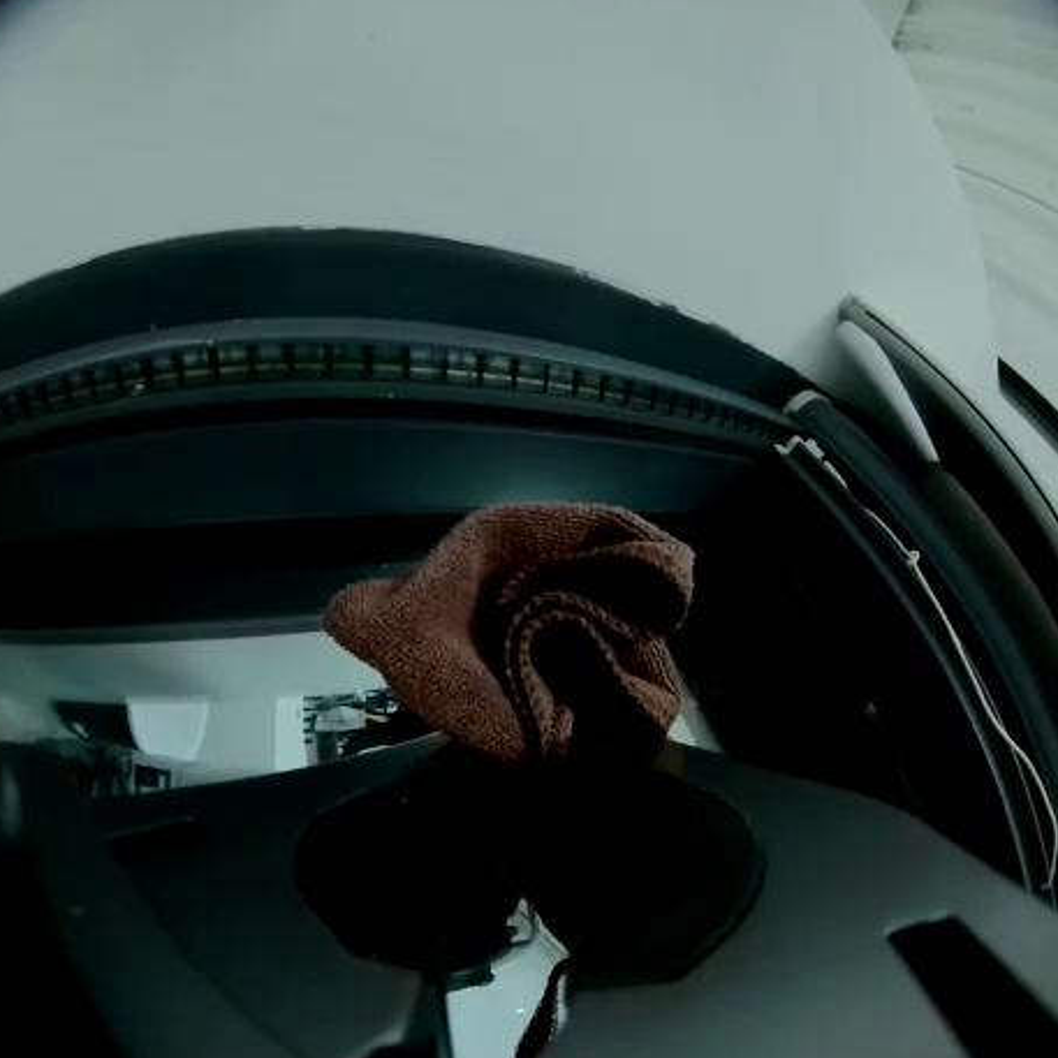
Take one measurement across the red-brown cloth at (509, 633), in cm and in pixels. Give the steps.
Actual span ~ 6.9 cm
Edges: (509, 505), (509, 765)
Span in pixels = 765 - 505 = 260 px
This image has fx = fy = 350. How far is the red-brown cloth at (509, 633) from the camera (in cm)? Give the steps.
Depth = focal length * actual span / span in pixels = 350 * 6.9 / 260 = 9.3 cm
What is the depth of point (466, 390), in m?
0.134
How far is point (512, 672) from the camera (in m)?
0.085
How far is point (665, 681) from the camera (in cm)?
9.3
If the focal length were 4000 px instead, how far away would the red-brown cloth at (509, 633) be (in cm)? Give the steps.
Depth = focal length * actual span / span in pixels = 4000 * 6.9 / 260 = 106.2 cm
